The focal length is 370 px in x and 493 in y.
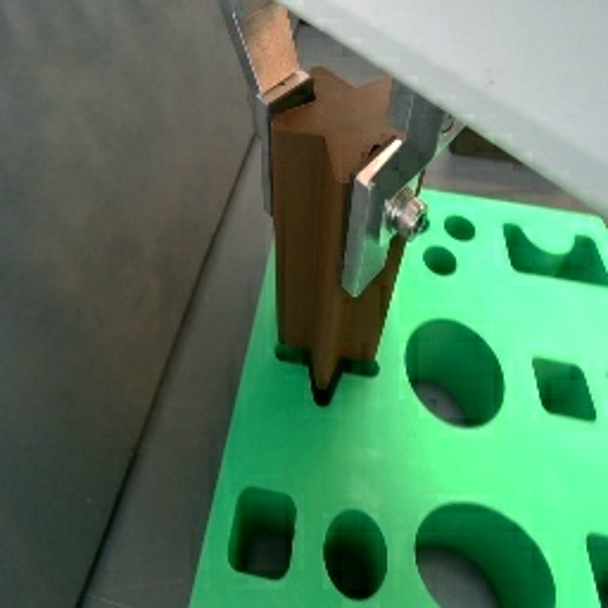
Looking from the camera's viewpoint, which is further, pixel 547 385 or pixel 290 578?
pixel 547 385

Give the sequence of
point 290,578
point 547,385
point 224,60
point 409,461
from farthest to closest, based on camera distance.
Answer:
point 224,60 > point 547,385 > point 409,461 > point 290,578

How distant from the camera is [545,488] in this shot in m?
0.169

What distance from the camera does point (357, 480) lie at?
0.170 metres

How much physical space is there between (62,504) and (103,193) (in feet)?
0.473

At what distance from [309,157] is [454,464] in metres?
0.125

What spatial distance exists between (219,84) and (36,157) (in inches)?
7.66

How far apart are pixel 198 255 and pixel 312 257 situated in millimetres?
165

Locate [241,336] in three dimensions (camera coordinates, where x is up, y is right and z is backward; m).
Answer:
(-0.016, -0.041, -0.272)

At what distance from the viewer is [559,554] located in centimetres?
15.5

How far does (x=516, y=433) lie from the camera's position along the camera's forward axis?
0.182 metres

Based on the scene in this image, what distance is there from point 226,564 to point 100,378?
11.8 cm

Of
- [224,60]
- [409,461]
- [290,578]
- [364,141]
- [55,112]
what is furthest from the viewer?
[224,60]

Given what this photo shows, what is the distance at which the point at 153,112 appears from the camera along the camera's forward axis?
293 mm

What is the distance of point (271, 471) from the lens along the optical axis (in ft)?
0.563

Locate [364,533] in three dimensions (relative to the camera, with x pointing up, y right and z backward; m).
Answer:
(-0.079, 0.032, -0.173)

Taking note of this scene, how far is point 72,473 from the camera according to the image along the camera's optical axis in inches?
7.64

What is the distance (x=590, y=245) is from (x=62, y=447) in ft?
1.127

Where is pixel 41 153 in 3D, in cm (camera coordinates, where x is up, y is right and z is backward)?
(6.9, -15.3, -22.0)

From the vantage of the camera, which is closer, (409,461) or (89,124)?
(409,461)

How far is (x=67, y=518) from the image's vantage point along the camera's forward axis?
188 mm

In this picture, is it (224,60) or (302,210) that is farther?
(224,60)

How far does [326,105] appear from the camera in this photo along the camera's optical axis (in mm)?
137
